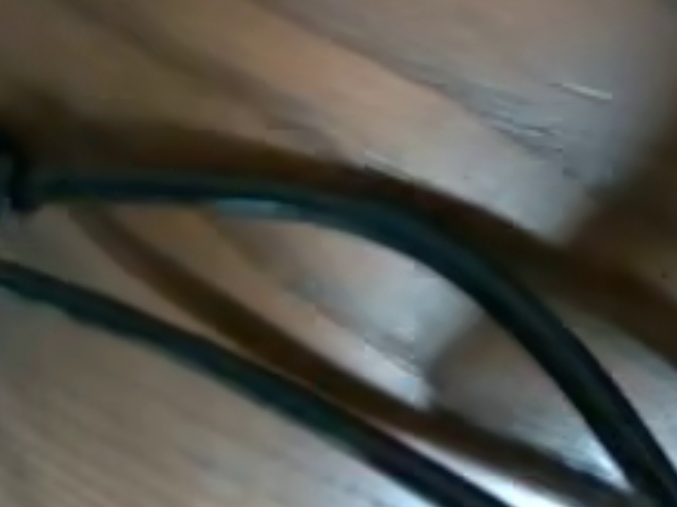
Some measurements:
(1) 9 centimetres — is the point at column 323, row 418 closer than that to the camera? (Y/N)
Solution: N
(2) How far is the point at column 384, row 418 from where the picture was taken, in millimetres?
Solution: 117 millimetres
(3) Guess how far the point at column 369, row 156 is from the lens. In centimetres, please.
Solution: 10.7 centimetres
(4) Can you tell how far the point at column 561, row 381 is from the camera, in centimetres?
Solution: 9.9 centimetres
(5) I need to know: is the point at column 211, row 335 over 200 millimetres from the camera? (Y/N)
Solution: N
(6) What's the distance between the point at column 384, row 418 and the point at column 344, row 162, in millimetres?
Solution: 30 millimetres
